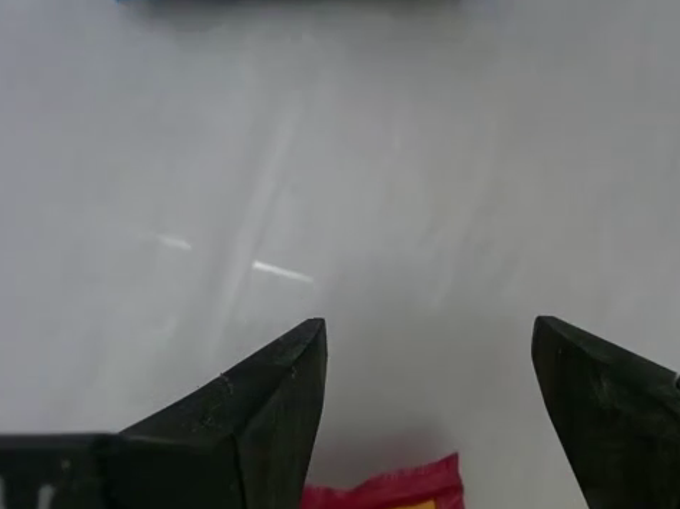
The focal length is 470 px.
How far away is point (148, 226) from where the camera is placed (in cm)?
16.0

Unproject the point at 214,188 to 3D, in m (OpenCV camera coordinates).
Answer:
(-0.042, -0.022, 0.161)

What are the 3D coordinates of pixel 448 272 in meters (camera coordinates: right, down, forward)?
(0.037, 0.006, 0.156)

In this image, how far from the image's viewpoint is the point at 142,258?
15.9 cm

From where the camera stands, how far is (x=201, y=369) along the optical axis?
0.156 m

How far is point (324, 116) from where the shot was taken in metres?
0.162

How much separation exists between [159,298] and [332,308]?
0.186 ft

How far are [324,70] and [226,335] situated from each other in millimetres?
96

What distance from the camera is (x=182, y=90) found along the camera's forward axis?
0.538 feet

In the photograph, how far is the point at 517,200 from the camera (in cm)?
15.7

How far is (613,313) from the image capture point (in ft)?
0.500

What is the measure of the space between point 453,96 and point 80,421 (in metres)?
0.164

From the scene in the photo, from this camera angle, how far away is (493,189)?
15.8 centimetres

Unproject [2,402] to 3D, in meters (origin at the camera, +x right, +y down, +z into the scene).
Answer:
(-0.107, 0.047, 0.157)

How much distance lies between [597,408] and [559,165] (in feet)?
0.354

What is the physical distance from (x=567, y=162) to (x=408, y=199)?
5.9 centimetres

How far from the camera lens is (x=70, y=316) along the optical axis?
0.520 feet

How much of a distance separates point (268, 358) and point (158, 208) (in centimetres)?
9.8
